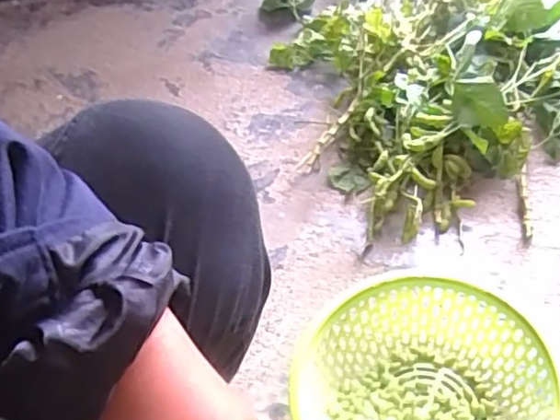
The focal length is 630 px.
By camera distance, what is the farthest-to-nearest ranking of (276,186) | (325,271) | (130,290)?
(276,186) > (325,271) > (130,290)

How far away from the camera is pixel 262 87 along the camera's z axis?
1097 mm

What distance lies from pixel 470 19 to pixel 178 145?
0.84m

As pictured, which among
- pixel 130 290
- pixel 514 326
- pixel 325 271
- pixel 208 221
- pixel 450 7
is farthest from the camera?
pixel 450 7

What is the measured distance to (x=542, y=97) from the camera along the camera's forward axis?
3.174 feet

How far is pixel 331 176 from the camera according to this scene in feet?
3.12

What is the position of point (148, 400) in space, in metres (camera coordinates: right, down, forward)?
(-0.058, 0.085, 0.286)

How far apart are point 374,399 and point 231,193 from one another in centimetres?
39.5

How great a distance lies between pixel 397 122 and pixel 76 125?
2.102ft

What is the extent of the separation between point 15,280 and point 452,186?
72.9 cm

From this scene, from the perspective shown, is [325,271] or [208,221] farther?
[325,271]

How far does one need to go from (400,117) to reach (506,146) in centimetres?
16.7

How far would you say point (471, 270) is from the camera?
2.705ft

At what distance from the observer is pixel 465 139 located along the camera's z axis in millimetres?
934

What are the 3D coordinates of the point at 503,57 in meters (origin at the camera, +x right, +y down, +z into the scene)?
(0.371, -0.253, 1.025)

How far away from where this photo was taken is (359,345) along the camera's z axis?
73.1cm

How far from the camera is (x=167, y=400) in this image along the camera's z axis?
0.29m

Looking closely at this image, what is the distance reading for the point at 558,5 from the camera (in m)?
1.04

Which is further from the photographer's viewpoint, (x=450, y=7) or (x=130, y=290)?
(x=450, y=7)

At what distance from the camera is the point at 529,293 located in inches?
30.63

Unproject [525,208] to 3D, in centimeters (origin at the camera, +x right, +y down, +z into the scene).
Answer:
(35.5, -0.3, 87.3)

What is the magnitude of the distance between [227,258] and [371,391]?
0.38m

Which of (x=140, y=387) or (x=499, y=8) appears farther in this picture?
(x=499, y=8)
